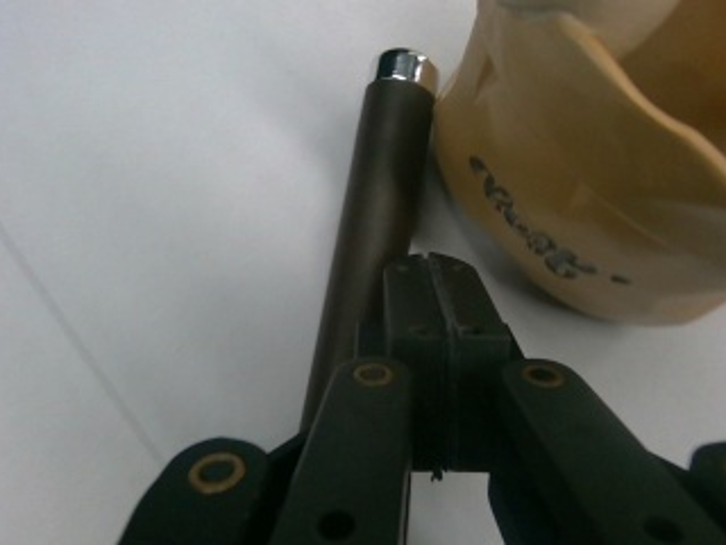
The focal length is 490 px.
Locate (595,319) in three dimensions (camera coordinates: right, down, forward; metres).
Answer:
(0.060, 0.012, 0.125)

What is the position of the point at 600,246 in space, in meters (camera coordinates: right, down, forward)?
(0.041, -0.004, 0.083)

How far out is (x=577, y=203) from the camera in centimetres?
7.8

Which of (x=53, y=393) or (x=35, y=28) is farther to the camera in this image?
(x=35, y=28)

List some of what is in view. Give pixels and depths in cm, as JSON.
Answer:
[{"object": "dark handle", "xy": [368, 214], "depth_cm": 11.1}]

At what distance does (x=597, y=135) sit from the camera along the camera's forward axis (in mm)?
64

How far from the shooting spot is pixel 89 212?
14.7cm

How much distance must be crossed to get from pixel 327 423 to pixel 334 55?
0.123m

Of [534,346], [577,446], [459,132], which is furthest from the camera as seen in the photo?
[534,346]

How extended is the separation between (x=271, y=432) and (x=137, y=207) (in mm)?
76

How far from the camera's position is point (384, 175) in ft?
0.410

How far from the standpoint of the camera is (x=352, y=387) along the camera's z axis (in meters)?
0.068

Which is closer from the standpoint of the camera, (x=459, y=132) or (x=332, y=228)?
(x=459, y=132)

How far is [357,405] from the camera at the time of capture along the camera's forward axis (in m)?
0.064

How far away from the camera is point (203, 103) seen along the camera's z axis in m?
0.151

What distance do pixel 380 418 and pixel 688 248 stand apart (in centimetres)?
4.9

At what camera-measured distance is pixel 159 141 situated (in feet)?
0.492

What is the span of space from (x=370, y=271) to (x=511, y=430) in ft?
0.156
